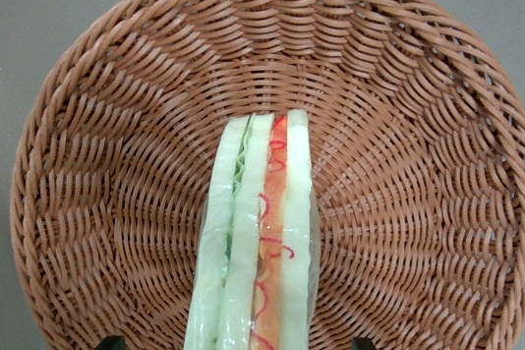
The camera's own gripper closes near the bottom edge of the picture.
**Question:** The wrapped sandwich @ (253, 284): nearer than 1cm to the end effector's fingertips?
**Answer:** no

